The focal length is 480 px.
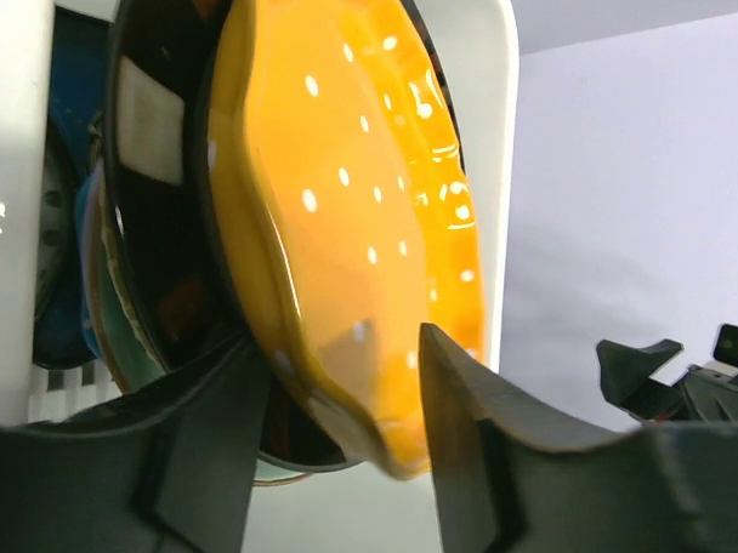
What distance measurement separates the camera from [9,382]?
0.09 m

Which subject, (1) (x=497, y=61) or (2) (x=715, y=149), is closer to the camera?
(1) (x=497, y=61)

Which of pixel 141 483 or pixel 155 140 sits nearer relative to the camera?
pixel 141 483

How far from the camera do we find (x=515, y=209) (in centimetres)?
83.6

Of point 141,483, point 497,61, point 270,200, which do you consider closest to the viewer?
point 141,483

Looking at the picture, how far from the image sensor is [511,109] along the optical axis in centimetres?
30.2

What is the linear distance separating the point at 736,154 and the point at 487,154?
1.896 feet

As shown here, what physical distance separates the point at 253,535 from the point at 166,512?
0.759ft

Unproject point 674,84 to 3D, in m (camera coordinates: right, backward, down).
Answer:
(0.452, -0.696, -0.285)

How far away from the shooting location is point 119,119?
10.9 cm

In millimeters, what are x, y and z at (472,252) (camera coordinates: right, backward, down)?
(52, -237, -12)

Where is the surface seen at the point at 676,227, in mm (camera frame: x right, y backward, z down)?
(462, -708, -74)

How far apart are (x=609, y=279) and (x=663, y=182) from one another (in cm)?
16.5

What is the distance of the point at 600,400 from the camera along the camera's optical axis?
2.577 ft

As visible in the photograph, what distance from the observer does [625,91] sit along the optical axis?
731 millimetres

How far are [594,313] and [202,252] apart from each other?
0.77 meters

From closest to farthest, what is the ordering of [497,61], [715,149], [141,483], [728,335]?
[141,483] < [497,61] < [728,335] < [715,149]

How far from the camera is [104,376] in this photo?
24.3 cm

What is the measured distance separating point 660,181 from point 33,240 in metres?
0.82

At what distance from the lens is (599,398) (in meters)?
0.79

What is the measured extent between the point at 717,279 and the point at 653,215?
0.13 meters

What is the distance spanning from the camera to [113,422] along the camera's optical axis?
0.227ft

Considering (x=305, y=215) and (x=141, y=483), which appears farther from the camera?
(x=305, y=215)
